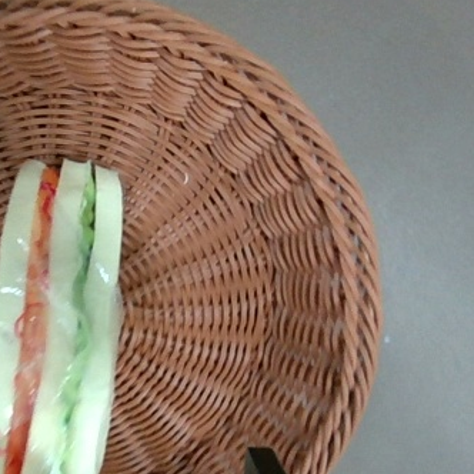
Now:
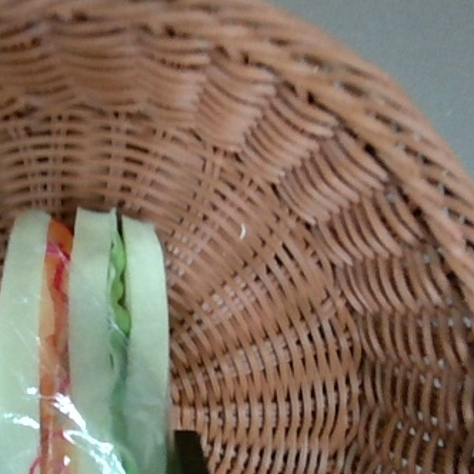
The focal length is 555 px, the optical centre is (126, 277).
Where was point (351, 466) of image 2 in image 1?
[268, 355]
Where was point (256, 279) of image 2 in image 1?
[196, 213]
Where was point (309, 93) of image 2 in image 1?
[223, 78]
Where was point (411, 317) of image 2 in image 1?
[301, 236]
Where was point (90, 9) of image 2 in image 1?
[80, 21]
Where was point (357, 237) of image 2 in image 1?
[263, 180]
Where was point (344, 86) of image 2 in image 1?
[246, 73]
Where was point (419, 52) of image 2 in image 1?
[309, 52]
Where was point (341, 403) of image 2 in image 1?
[259, 306]
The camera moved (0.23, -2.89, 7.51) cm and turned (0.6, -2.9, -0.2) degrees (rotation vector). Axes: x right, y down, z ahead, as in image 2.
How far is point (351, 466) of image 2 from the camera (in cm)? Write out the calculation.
Same point in image 1: (268, 355)
Lens distortion: small
Corrected for the turn = (268, 355) rotated by (-0.6, 2.9, 0.2) degrees = (298, 363)
Disparity in y = 363 - 466 = -103 px
Pixels from centre = 363 - 277 = 86 px
Depth = (focal length * move down - pixels from centre * move ahead) / disparity = (555 * (-2.89) - 86 * 7.51) / (-103) = (-1603.95 - 645.86) / (-103) = -2249.81 / (-103) = 21.8 cm
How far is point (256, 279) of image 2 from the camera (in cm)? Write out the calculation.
Same point in image 1: (196, 213)
Lens distortion: small
Corrected for the turn = (196, 213) rotated by (-0.6, 2.9, 0.2) degrees = (225, 219)
Disparity in y = 219 - 279 = -60 px
Pixels from centre = 219 - 277 = -58 px
Depth = (focal length * move down - pixels from centre * move ahead) / disparity = (555 * (-2.89) - (-58) * 7.51) / (-60) = (-1603.95 - (-435.58)) / (-60) = -1168.37 / (-60) = 19.5 cm
